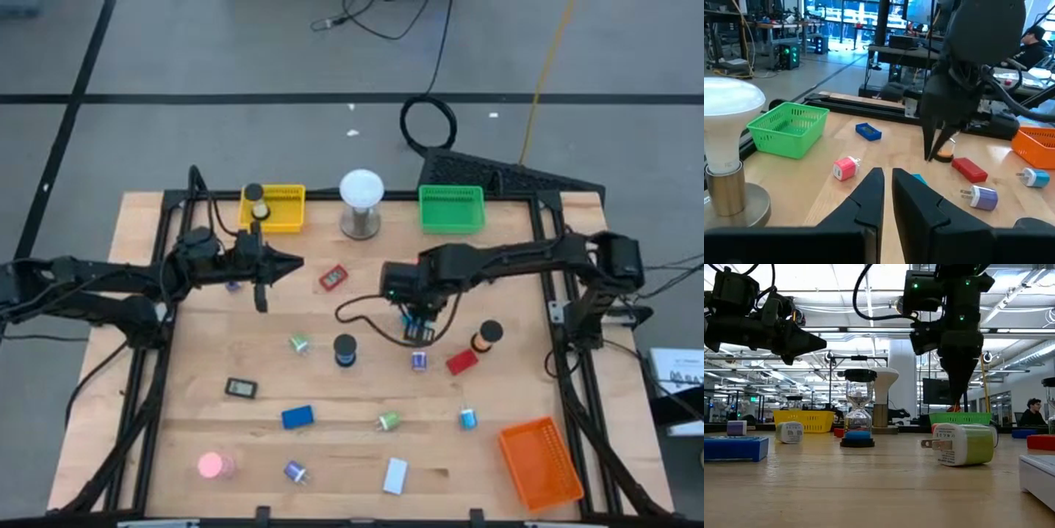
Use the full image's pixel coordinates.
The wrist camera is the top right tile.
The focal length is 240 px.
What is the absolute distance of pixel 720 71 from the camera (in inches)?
134.96

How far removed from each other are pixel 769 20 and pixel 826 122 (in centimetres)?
371.1

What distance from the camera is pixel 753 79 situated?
3.331 m

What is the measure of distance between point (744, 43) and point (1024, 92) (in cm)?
383.0

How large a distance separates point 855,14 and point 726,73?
7.499ft

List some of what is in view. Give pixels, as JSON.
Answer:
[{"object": "green basket", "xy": [787, 127]}]

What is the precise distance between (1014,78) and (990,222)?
89.7 centimetres

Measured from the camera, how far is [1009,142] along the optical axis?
2.075 ft

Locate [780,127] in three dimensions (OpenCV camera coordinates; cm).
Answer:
(-22.2, -0.9, 51.7)

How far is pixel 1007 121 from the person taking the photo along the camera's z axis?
0.300 m

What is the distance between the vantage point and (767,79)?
341.8 centimetres

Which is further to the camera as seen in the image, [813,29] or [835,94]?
[813,29]

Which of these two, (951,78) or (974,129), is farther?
(974,129)

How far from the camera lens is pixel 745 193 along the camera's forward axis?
0.950 ft

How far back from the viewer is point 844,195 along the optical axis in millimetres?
367

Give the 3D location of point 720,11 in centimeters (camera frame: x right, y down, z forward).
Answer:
(-233.1, -176.3, 331.0)

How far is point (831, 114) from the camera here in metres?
0.654

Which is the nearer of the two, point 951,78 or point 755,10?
point 951,78
